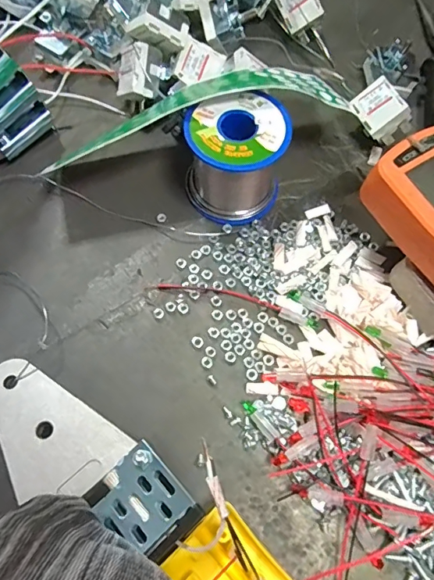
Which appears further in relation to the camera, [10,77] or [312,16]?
[312,16]

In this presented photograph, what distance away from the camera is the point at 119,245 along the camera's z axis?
316mm

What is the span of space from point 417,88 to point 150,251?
0.26m

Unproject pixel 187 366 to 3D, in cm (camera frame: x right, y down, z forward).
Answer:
(-1.8, 4.7, 28.3)

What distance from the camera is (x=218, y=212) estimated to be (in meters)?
0.33

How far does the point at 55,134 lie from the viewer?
0.35m

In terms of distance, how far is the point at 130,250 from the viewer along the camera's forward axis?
12.40 inches

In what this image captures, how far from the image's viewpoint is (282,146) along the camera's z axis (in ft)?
0.91

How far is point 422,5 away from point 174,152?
0.29 metres

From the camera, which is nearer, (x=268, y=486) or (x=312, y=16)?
(x=268, y=486)

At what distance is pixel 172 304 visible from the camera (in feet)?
0.97

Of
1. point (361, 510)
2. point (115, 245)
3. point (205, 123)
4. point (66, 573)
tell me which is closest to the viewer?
point (66, 573)

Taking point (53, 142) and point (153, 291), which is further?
point (53, 142)

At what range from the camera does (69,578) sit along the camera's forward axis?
145 mm

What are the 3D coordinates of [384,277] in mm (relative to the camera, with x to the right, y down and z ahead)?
(112, -8, 306)

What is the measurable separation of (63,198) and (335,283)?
20.2cm

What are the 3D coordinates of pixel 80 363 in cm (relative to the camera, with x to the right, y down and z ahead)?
(-8.4, 4.5, 28.1)

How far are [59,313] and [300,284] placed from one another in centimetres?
15.8

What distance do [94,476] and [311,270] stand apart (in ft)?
0.60

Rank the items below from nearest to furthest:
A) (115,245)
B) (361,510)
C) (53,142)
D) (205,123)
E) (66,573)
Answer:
(66,573), (361,510), (205,123), (115,245), (53,142)

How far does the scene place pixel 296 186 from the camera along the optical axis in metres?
0.34

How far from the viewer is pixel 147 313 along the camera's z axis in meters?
0.29

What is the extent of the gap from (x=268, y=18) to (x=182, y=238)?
23.5 cm
